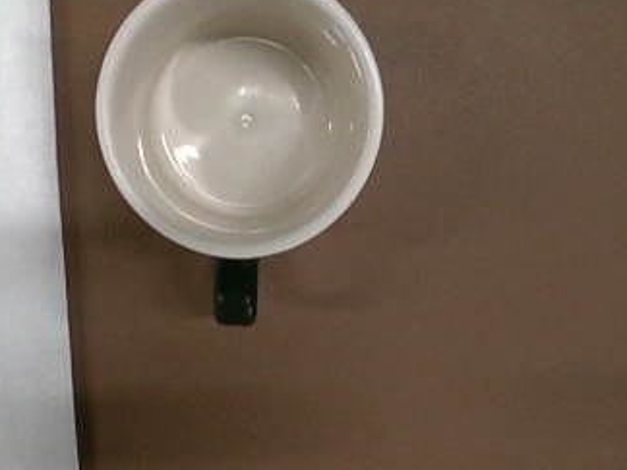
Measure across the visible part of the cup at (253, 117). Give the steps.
Physical size ≈ 9.5 cm
Endpoints: (133, 209), (362, 36)
Size in pixels = √((362 - 133)² + (209 - 36)²) = 287 px
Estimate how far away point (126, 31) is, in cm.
24.4
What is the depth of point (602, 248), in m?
0.34
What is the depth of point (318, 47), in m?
0.29
